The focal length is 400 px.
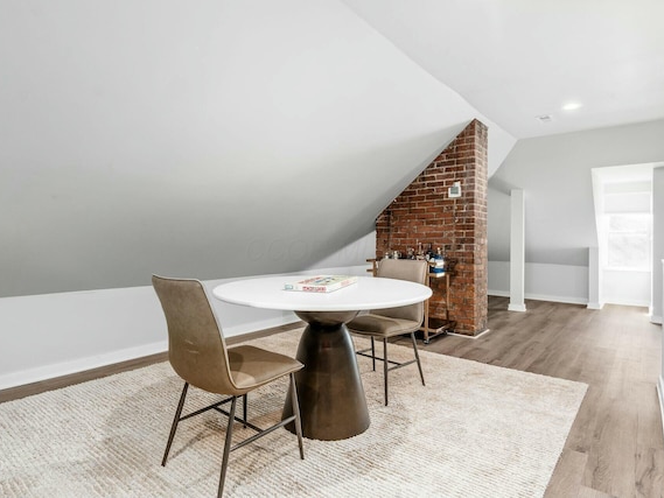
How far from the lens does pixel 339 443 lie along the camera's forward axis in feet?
6.86

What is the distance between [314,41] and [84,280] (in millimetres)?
2515

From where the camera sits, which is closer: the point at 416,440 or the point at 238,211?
the point at 416,440

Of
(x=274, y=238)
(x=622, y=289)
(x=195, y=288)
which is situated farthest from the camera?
(x=622, y=289)

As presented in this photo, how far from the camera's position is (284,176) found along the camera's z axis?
329cm

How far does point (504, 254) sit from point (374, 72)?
17.6 ft

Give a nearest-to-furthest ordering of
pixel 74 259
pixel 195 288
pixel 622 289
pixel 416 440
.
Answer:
pixel 195 288, pixel 416 440, pixel 74 259, pixel 622 289

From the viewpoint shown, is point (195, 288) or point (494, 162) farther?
point (494, 162)

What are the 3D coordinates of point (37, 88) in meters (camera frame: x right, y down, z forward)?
(-1.33, -0.73, 1.76)

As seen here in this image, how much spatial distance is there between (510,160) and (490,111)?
5.44ft

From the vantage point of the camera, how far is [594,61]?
2.99m

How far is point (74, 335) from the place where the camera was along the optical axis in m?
3.16

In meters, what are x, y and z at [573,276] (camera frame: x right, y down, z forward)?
(4.00, 0.46, 6.73)

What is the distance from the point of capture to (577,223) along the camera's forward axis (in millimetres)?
5979

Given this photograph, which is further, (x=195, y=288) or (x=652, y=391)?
(x=652, y=391)

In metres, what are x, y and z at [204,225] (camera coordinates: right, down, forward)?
(-1.08, -0.20, 3.33)

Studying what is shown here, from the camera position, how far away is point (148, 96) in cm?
207

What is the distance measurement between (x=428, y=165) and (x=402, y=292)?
2.81m

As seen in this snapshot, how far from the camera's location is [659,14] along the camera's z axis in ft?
7.86

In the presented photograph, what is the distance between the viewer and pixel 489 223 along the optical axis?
22.0ft

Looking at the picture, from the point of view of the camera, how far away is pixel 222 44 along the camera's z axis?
206cm

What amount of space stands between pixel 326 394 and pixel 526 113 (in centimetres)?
365

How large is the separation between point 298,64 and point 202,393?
7.31 feet
